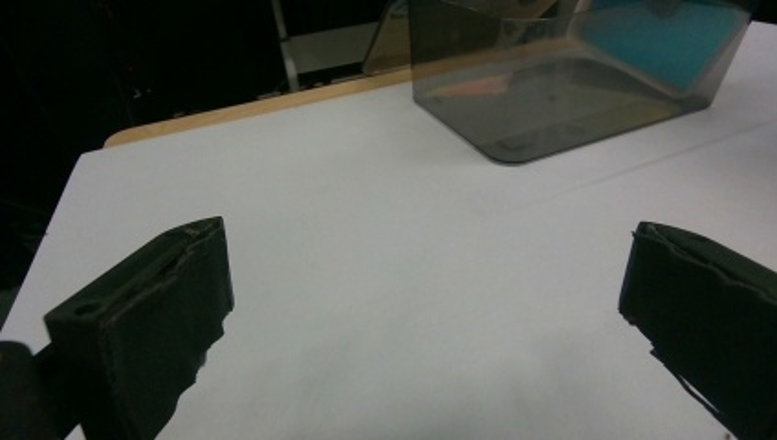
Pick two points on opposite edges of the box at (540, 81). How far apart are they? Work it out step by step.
Actual span ≈ 25.6 cm
Edges: (413, 81), (721, 81)
Apparent span = 721 − 413 = 308 px
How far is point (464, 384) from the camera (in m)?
0.17
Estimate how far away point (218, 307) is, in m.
0.08
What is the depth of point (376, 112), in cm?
38.6
